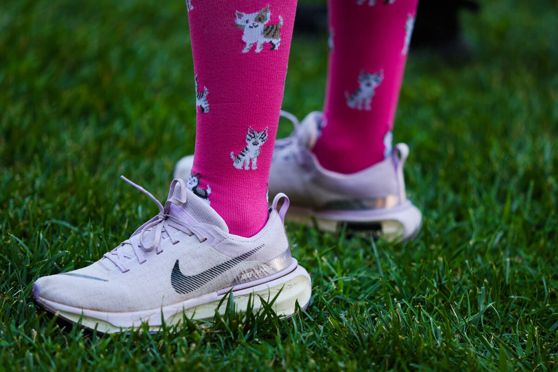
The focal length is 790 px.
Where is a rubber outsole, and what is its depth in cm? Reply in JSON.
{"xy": [192, 307], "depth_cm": 76.8}
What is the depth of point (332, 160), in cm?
101.5
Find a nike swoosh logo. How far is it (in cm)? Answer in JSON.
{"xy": [204, 275], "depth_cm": 76.5}
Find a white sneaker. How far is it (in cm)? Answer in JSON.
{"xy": [179, 271], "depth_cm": 76.0}
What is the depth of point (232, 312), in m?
0.763
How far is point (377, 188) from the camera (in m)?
0.996
